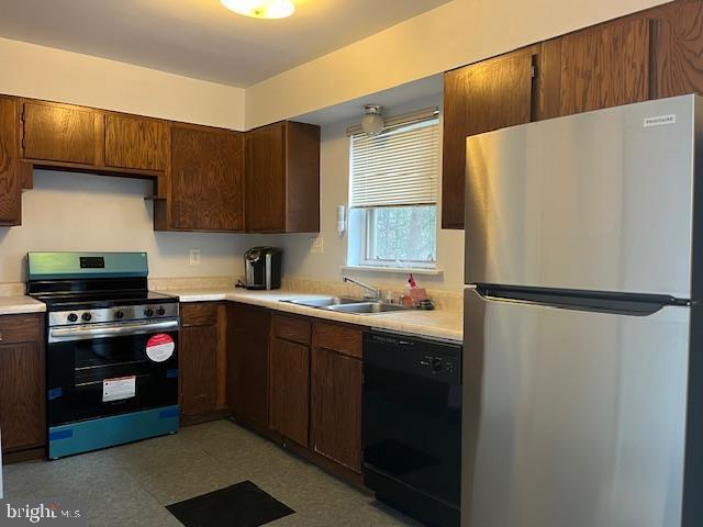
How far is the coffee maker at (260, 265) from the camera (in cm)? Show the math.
Endpoints: (263, 246), (263, 289)
Actual size ≈ 32.1 cm
Apparent size = 289 − 246 = 43 px
Focal length ≈ 550 px
Distance from the camera = focal length × actual size ÷ apparent size = 550 × 32.1 ÷ 43 = 410.6 cm
